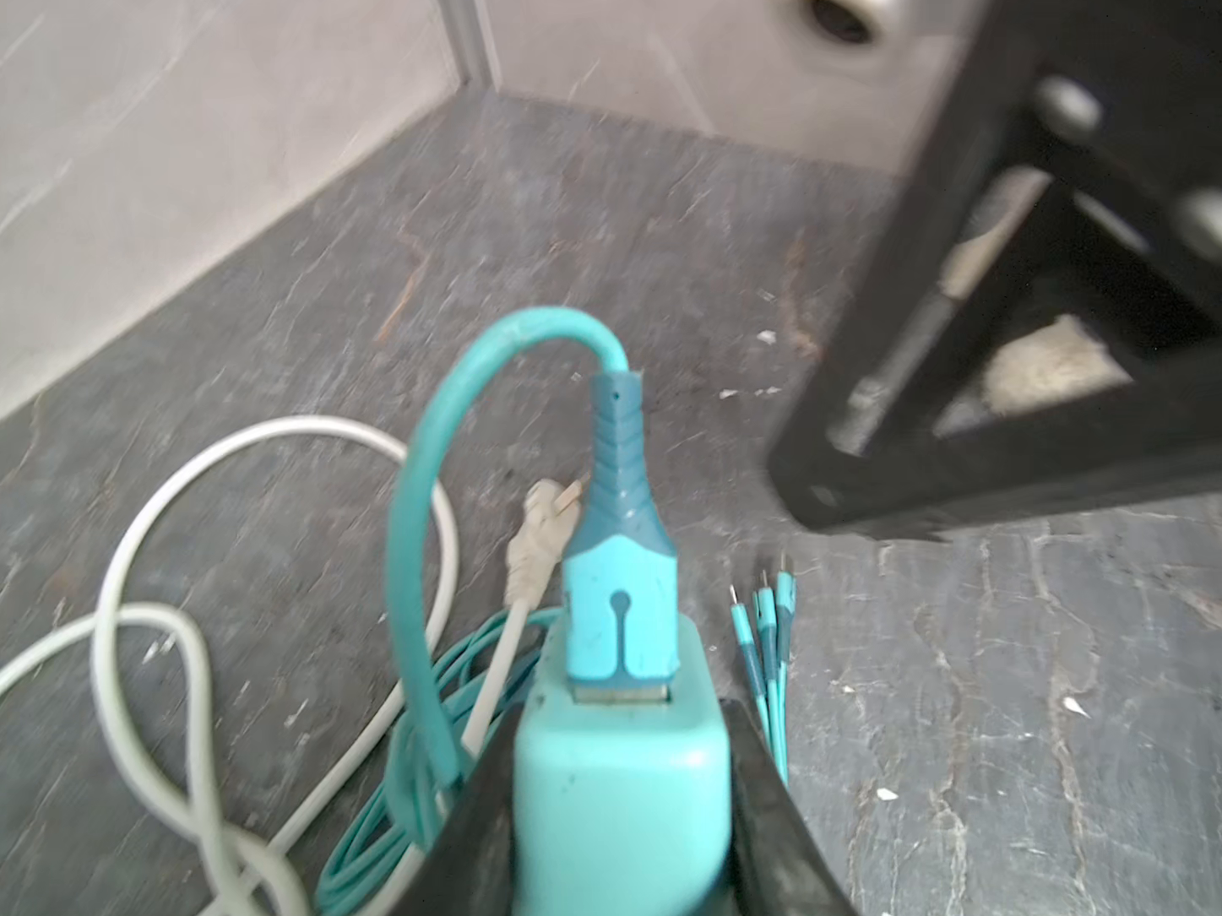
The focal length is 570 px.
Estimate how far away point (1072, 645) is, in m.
0.222
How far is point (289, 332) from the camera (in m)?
0.365
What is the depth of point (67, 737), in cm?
23.1
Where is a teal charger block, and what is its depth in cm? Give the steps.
Pixel: (620, 770)
Endpoints: (513, 785), (730, 785)
Apparent size = 730 - 513 = 217 px
Real size: about 2.5 cm
Depth = focal length * real size / apparent size = 570 * 2.5 / 217 = 6.6 cm
